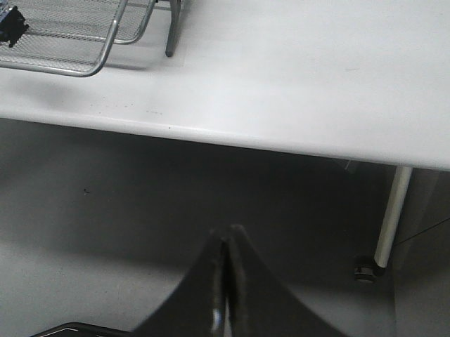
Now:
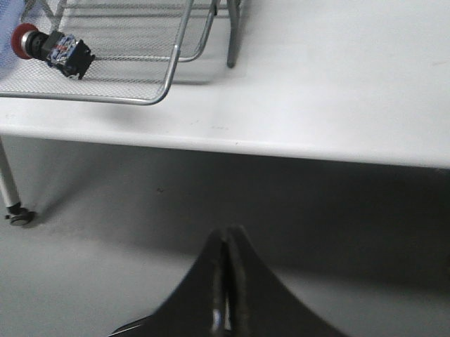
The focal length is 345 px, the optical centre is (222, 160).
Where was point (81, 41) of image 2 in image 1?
[15, 7]
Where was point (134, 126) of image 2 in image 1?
[64, 105]
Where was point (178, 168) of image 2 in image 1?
[109, 168]
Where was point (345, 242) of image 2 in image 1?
[270, 244]
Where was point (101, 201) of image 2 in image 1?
[19, 201]
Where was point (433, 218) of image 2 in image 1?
[347, 223]
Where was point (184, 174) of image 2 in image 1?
[115, 175]
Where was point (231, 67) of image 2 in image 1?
[169, 56]
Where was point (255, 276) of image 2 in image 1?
on the gripper
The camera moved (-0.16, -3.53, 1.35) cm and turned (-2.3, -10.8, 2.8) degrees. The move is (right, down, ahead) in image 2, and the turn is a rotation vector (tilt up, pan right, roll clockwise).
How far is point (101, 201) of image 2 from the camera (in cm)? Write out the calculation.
Match in image 1: (19, 201)
Lens distortion: small
Without the rotation = (19, 201) rotated by (2.3, 10.8, -2.8) degrees = (101, 192)
Parallax in y = 192 - 201 = -9 px, too small to triangulate
Depth: about 128.3 cm
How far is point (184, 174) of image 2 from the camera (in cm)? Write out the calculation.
Match in image 1: (115, 175)
Lens distortion: small
Without the rotation = (115, 175) rotated by (2.3, 10.8, -2.8) degrees = (184, 164)
Parallax in y = 164 - 174 = -10 px
Pixels from centre = 164 - 160 = 4 px
Depth = (focal length * move down - pixels from centre * move ahead) / parallax = (345 * (-3.53) - 4 * 1.35) / (-10) = (-1217.85 - 5.4) / (-10) = -1223.25 / (-10) = 122.3 cm
